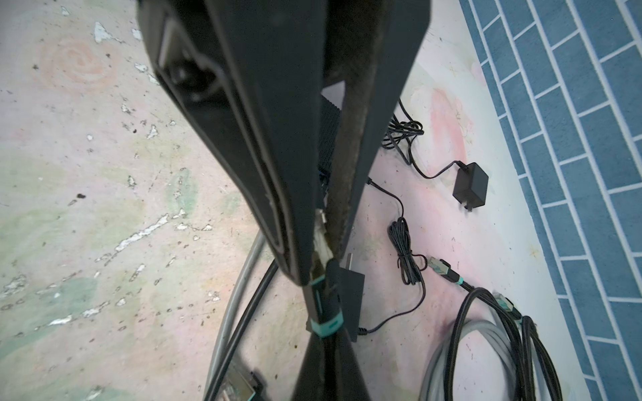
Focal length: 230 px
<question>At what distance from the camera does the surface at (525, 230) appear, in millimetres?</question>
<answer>395</answer>
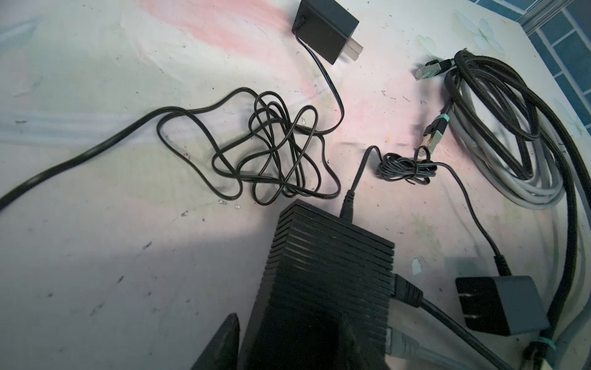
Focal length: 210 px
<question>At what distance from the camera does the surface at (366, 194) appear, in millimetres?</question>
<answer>164</answer>
